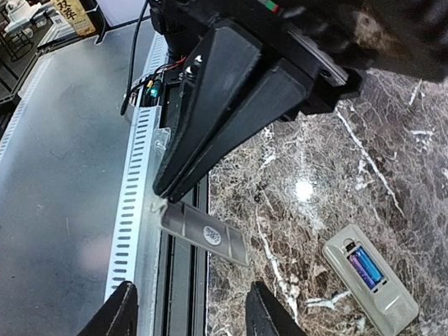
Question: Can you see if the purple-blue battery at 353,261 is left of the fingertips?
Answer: no

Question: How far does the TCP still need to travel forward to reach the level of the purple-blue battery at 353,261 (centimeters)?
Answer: 10.8 centimeters

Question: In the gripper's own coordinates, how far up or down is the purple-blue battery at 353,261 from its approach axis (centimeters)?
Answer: down: 11.8 centimeters

